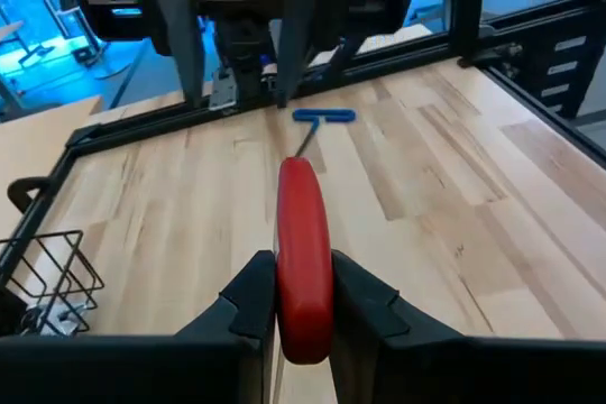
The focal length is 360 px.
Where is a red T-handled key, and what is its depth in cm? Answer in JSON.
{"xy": [305, 276], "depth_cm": 8.5}
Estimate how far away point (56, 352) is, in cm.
3.5
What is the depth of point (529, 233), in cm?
34.3
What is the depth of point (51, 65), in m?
3.94
